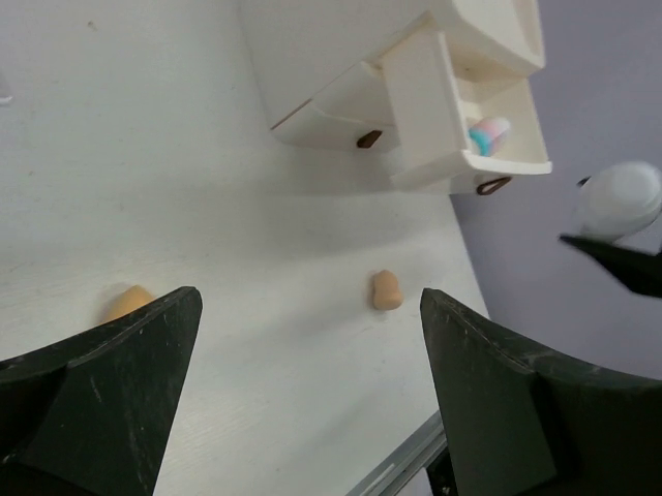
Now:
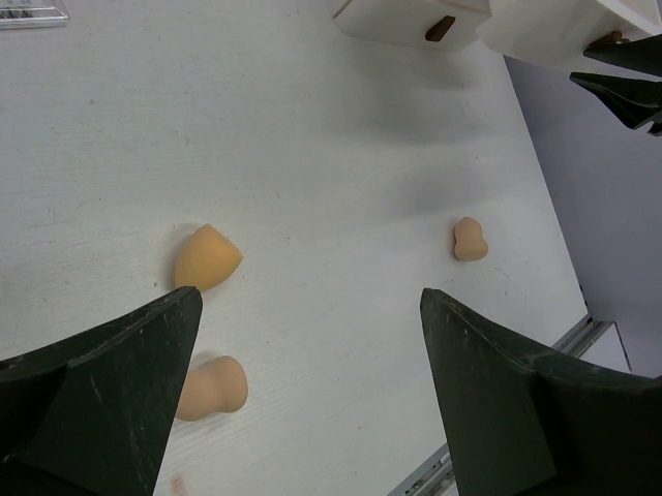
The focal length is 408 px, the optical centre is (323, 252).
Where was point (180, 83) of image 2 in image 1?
[117, 155]
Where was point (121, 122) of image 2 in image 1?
[58, 191]
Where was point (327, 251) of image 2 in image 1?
[251, 305]
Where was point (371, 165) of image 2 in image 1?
[296, 225]
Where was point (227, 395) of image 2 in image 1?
hidden
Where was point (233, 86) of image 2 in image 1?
[168, 156]
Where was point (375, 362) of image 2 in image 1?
[295, 406]
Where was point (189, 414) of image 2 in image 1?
hidden
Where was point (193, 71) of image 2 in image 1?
[131, 144]
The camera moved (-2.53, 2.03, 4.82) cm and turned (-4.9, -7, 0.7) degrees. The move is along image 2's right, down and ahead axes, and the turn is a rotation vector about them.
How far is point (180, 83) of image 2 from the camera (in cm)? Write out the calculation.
Same point in image 1: (117, 155)
Lens distortion: small
Corrected for the turn = (117, 155) rotated by (4.9, 7, -0.7) degrees = (171, 126)
Parallax in y = 126 − 83 = 43 px
Pixels from centre = 126 − 252 = -126 px
Depth = (focal length × move down − pixels from centre × move ahead) ÷ parallax = (408 × 2.03 − (-126) × 4.82) ÷ 43 = (828.24 − (-607.32)) ÷ 43 = 1435.56 ÷ 43 = 33.4 cm
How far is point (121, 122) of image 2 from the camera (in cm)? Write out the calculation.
Same point in image 1: (58, 191)
Lens distortion: small
Corrected for the turn = (58, 191) rotated by (4.9, 7, -0.7) degrees = (120, 163)
Parallax in y = 163 − 122 = 41 px
Pixels from centre = 163 − 252 = -89 px
Depth = (focal length × move down − pixels from centre × move ahead) ÷ parallax = (408 × 2.03 − (-89) × 4.82) ÷ 41 = (828.24 − (-428.98)) ÷ 41 = 1257.22 ÷ 41 = 30.7 cm
